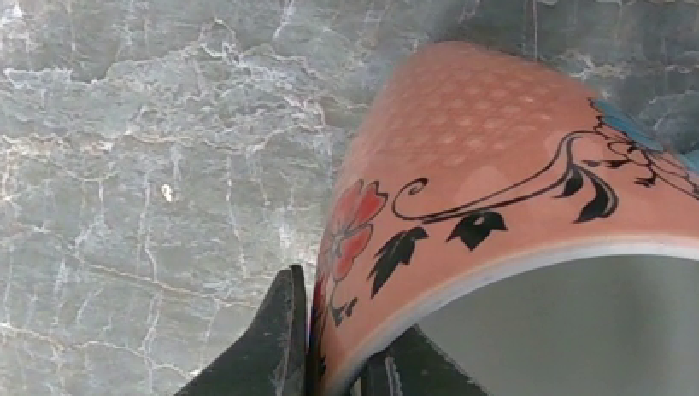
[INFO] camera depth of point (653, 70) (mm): 228
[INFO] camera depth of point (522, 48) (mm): 224
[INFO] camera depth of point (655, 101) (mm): 232
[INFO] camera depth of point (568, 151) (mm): 117
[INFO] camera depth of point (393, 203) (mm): 121
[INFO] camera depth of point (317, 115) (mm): 230
